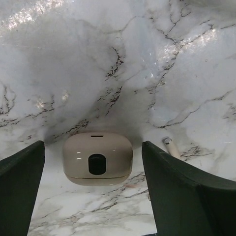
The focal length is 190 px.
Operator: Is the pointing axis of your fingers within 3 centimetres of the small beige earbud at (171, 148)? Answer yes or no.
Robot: No
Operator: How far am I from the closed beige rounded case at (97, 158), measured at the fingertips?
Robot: 0.018 metres
